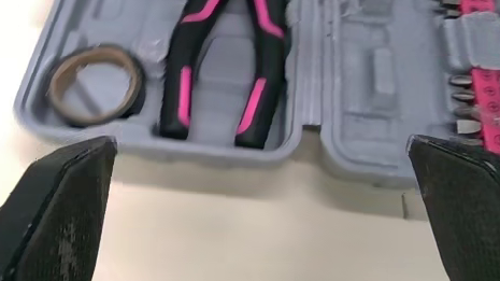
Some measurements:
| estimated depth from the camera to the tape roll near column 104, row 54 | 20 centimetres |
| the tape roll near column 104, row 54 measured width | 4 centimetres |
